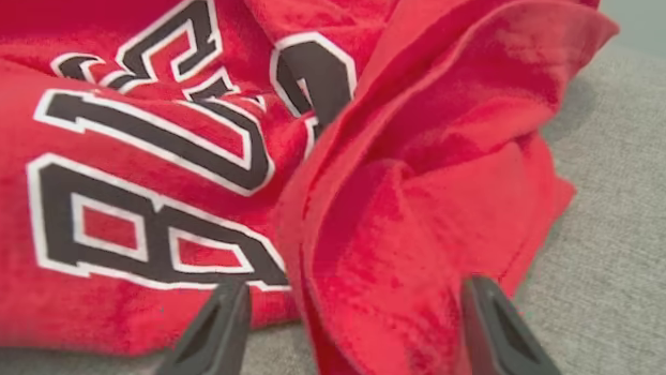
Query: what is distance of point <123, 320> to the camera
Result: 125 millimeters.
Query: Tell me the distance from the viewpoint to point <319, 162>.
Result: 119 millimeters.
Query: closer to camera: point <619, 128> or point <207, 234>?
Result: Point <207, 234>.
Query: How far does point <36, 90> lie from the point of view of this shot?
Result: 133 millimeters.
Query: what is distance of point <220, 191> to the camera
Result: 144 millimeters.
